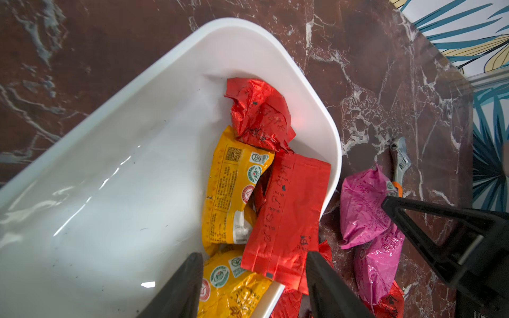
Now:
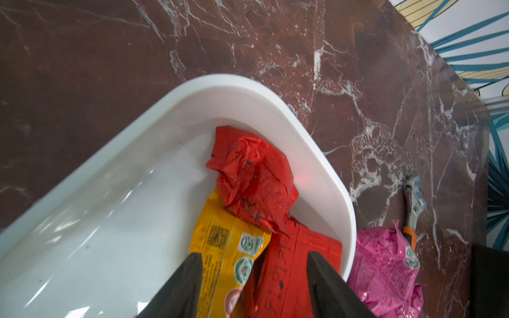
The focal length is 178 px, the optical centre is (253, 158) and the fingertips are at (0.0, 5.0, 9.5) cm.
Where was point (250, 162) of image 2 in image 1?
[256, 102]
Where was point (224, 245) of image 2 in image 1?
[238, 159]
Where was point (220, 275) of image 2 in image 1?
[237, 179]
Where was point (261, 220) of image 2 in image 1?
[266, 140]
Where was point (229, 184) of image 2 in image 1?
[241, 113]
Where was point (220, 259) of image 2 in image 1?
[236, 169]
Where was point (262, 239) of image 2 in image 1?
[267, 155]
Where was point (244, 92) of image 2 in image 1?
[253, 34]
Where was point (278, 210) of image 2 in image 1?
[279, 132]
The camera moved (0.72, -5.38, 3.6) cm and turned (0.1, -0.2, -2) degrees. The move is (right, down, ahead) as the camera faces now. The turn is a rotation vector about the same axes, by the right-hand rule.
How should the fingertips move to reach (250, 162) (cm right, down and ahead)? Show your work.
Same point in image 1: (256, 102)
Lens distortion: small, but non-square pixels can throw off triangulation
Depth by eye ≈ 13.6 cm
Right of the camera = (x - centre x) * depth / focal length = (250 - 253) * 13.6 / 178 = -0.2 cm
Down from the camera = (y - centre y) * depth / focal length = (162 - 158) * 13.6 / 178 = 0.3 cm
Offset = (right, down, depth) - fingertips = (-0.2, 0.3, 13.6) - (0.0, 5.0, 9.5) = (-0.2, -4.7, 4.1) cm
Between the fingers? no
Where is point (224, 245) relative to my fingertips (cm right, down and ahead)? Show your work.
Same point in image 1: (238, 159)
Lens distortion: small
Corrected for the turn = (238, 159) rotated by (-0.1, 0.2, 2) degrees = (239, 159)
Disparity in y = 159 - 245 = -86 px
Pixels from centre = 159 - 158 = 1 px
Depth = (focal length * move down - pixels from centre * move ahead) / disparity = (178 * (-5.38) - 1 * 3.6) / (-86) = (-957.64 - 3.6) / (-86) = -961.24 / (-86) = 11.2 cm
Right of the camera ≈ -1.9 cm
Down from the camera ≈ 5.1 cm
Offset = (right, down, depth) - fingertips = (-1.9, 5.1, 11.2) - (0.0, 5.0, 9.5) = (-1.9, 0.1, 1.7) cm
Between the fingers? maybe
